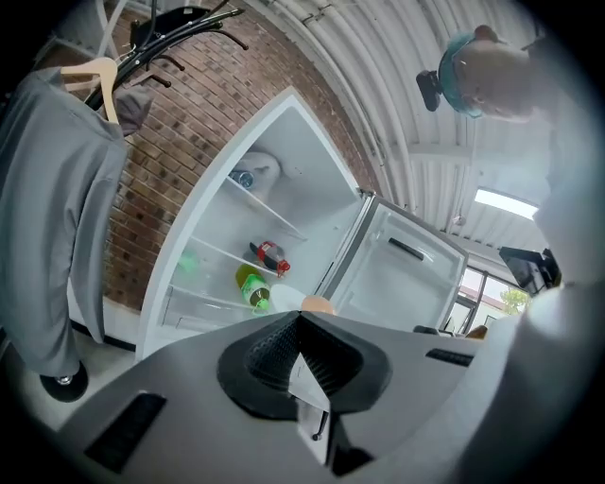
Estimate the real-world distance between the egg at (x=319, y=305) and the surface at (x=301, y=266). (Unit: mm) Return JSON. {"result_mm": 382}
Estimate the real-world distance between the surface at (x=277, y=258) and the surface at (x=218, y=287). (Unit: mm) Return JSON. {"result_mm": 368}
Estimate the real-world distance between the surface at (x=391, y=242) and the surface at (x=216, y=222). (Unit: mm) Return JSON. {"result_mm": 706}
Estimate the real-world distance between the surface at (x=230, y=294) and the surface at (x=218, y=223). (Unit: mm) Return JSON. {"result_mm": 359}
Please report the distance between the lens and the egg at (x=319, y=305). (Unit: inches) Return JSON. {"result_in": 7.4}
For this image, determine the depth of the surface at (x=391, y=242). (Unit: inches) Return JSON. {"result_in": 15.1}
